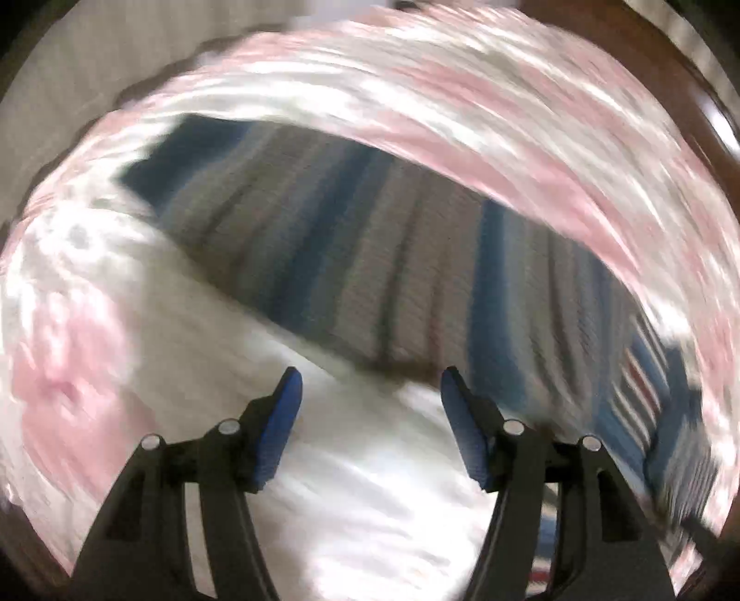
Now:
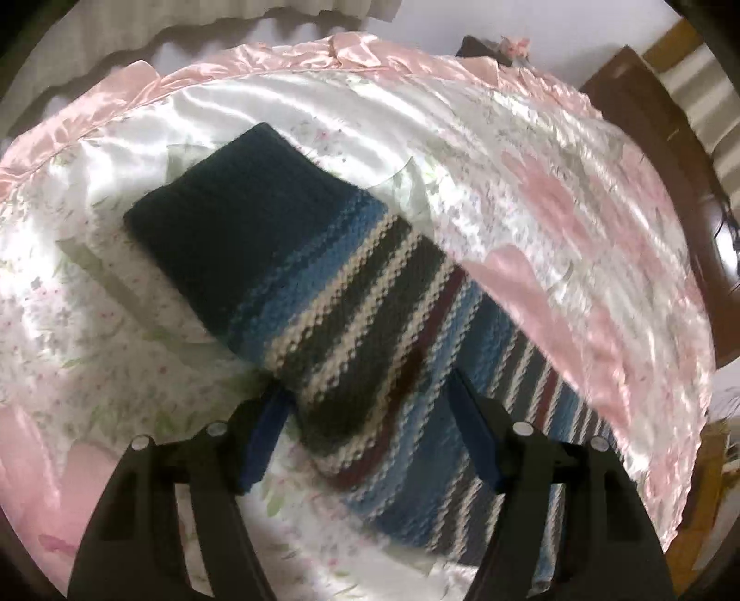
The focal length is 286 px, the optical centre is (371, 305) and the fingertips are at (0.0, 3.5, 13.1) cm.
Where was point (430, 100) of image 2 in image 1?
[317, 54]
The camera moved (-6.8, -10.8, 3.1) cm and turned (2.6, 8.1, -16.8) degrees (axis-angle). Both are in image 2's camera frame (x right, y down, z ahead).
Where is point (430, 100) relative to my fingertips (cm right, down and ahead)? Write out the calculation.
In image 1: (317, 54)
Lens distortion: significant, but it mostly cancels in the depth
Without the rotation = (317, 54) rotated by (-2.6, -8.1, 16.8) degrees = (350, 61)
Shift in x = 350 - 430 = -80 px
Pixels from centre = 350 - 371 = -21 px
Depth = (focal length × move right - pixels from centre × move ahead) / shift = (286 × (-6.8) - (-21) × 3.1) / (-80) = (-1944.8 - (-65.1)) / (-80) = -1879.7 / (-80) = 23.5 cm
Right of the camera ≈ 6.1 cm
Down from the camera ≈ -21.2 cm
Offset = (right, down, depth) - fingertips = (6.1, -21.2, 23.5) - (0.0, 3.5, 13.1) = (6.1, -24.7, 10.4) cm
Between the fingers? no
